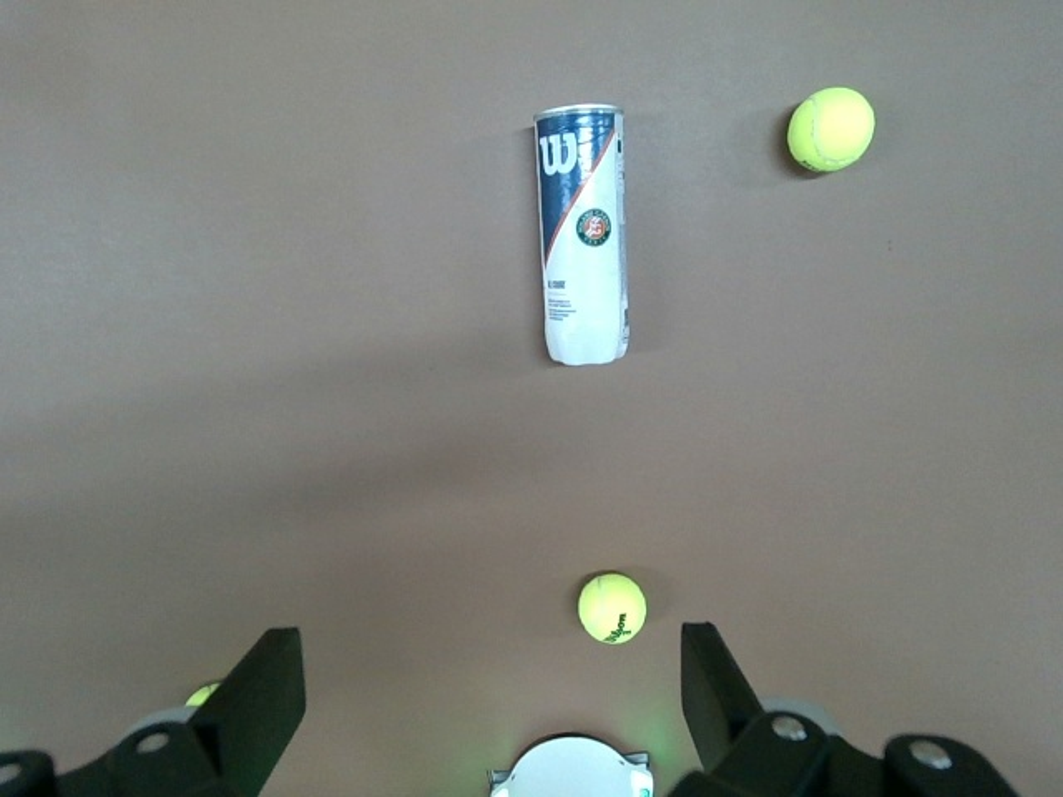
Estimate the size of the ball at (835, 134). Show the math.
Actual size ~ 6.6 cm
Endpoints: (803, 102), (858, 157)
Apparent size = sqrt((858 - 803)**2 + (157 - 102)**2) = 78 px
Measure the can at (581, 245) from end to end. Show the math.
Actual size ~ 21.0 cm
Endpoints: (578, 105), (585, 364)
Apparent size = sqrt((585 - 578)**2 + (364 - 105)**2) = 259 px
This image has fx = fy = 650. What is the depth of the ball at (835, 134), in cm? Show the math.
Depth = focal length * actual size / apparent size = 650 * 6.6 / 78 = 55.0 cm
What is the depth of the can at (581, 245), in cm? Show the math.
Depth = focal length * actual size / apparent size = 650 * 21.0 / 259 = 52.7 cm
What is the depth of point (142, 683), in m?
0.720
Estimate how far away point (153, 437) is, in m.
0.646
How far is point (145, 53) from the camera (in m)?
0.557
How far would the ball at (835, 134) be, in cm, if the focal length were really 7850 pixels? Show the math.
Depth = focal length * actual size / apparent size = 7850 * 6.6 / 78 = 664.2 cm
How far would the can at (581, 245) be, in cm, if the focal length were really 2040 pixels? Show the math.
Depth = focal length * actual size / apparent size = 2040 * 21.0 / 259 = 165.4 cm
